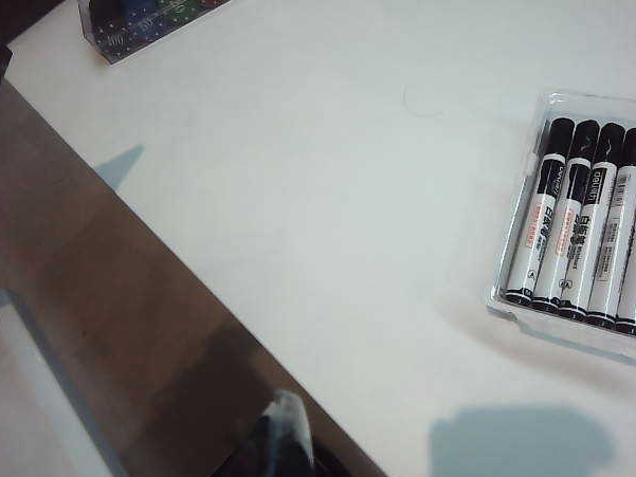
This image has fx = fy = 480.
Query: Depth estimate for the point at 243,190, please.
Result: 0.425 m
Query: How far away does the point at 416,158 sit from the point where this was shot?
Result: 0.388 m
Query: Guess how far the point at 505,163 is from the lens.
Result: 0.363 m
